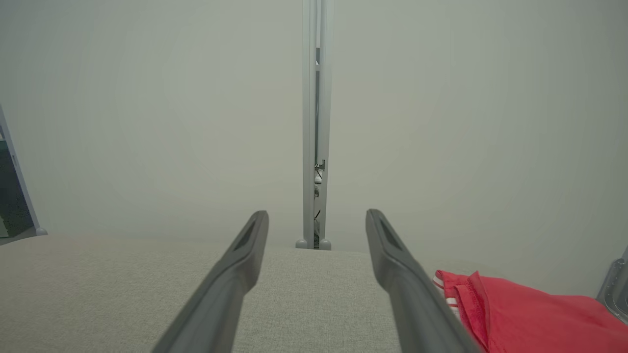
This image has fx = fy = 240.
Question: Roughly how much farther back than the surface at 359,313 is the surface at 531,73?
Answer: 10.8 inches

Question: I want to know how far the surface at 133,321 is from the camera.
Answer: 11.2 inches

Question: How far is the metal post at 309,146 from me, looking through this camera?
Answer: 27.5 inches

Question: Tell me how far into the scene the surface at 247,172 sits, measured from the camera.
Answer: 28.9 inches

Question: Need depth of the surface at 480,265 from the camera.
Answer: 18.4 inches

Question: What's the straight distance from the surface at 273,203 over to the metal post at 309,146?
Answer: 8.2 inches

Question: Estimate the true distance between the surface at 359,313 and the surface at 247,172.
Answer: 21.4 inches

